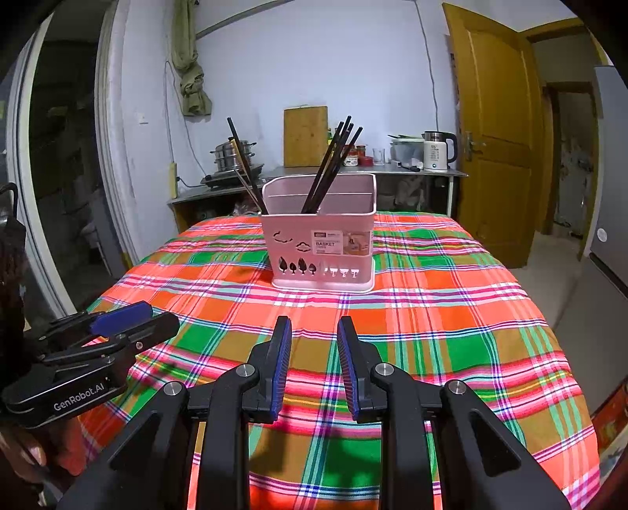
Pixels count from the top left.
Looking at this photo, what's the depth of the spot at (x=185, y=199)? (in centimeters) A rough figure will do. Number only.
132
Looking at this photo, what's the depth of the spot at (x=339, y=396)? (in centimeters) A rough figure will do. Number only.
18
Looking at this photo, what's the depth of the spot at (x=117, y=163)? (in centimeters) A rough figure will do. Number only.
92
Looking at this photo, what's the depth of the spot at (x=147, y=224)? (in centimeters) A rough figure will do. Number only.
119
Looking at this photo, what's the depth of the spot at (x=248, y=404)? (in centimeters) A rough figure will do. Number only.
6
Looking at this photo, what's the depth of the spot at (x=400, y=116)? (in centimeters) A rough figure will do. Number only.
139
